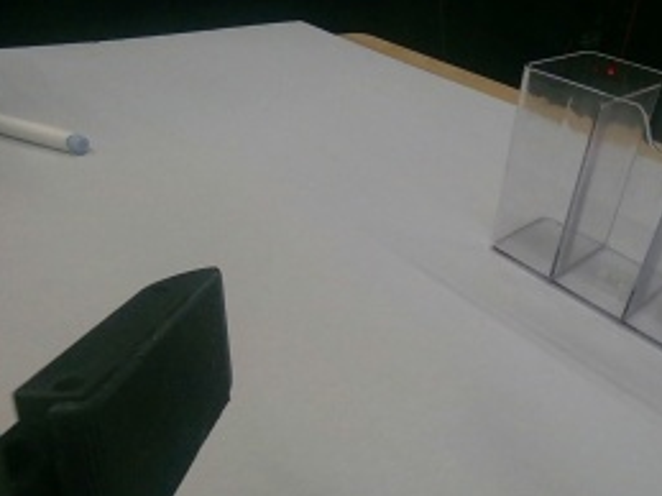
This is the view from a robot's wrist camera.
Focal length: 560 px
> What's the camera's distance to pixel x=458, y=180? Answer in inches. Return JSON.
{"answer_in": 14.7}
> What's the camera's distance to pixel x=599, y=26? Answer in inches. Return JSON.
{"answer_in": 66.3}
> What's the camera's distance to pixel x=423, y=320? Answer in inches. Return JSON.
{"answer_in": 10.0}
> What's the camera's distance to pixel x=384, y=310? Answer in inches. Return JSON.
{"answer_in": 10.2}
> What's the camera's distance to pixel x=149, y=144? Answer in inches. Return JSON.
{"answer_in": 15.8}
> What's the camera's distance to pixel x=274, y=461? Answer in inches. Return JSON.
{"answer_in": 7.5}
